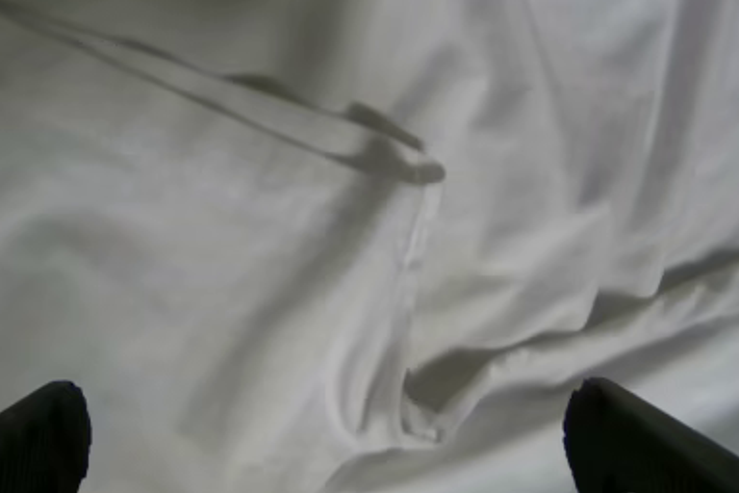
### TCP to the white cloth at pixel (630, 16), side/vertical/depth components in cm? A rough figure will do.
Along the gripper's own axes, the white cloth at pixel (630, 16) is offset from the fingertips by 11 cm right, 3 cm up and 17 cm forward.

